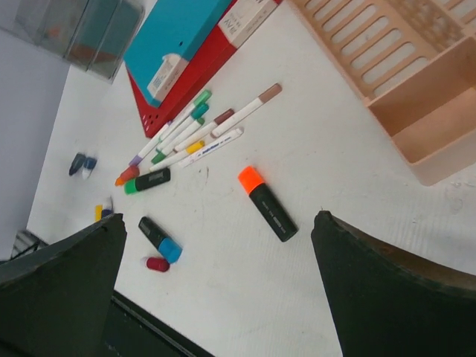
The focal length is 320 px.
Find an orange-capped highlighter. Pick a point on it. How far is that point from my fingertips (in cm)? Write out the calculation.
Where the fingertips would meet: pixel (218, 219), depth ≈ 14.9 cm
Orange-capped highlighter: pixel (265, 201), depth ≈ 39.0 cm
Forward = object depth - fingertip depth = 39.0 - 14.9 = 24.1 cm
Right of the fingertips ≈ 5.5 cm
Down from the fingertips ≈ 0.6 cm
Total distance = √(forward² + right² + down²) = √(24.1² + 5.5² + 0.6²) = 24.7 cm
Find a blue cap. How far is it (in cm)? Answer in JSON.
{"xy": [169, 249], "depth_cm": 47.8}
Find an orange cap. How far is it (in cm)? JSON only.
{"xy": [250, 178], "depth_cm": 41.1}
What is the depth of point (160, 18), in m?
0.601
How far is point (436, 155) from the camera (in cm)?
23.2
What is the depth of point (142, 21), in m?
0.688
